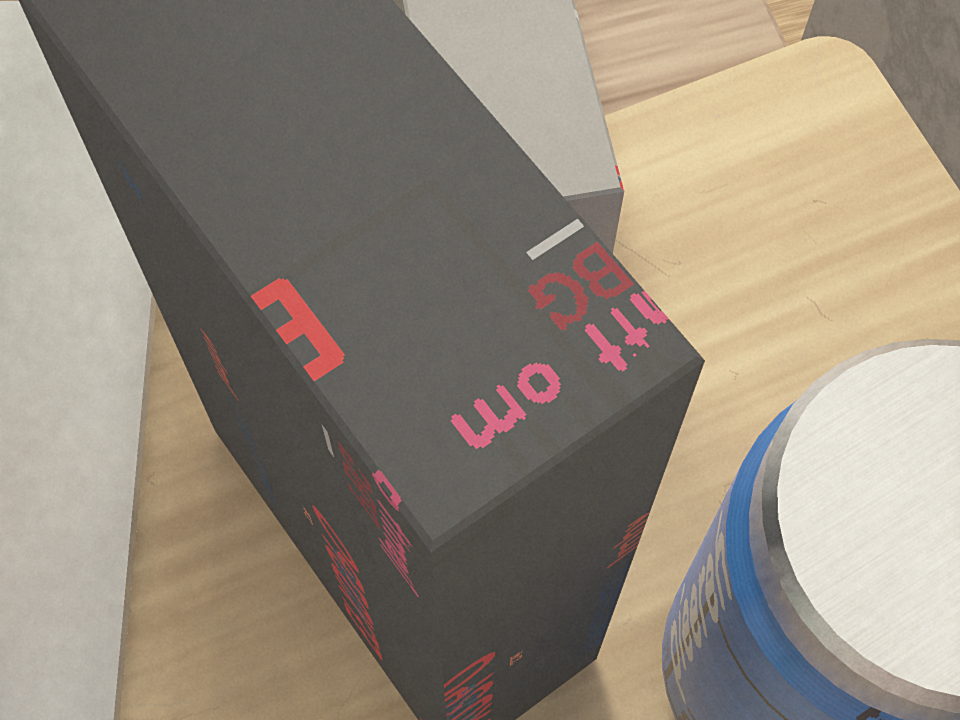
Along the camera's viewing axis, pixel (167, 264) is 22.3 cm out.
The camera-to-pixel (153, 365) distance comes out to 34.9 cm.
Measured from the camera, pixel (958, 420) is 22.3 cm away.
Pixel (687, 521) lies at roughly 33.4 cm from the camera.
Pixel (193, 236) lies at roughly 17.9 cm from the camera.
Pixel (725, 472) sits 33.9 cm from the camera.
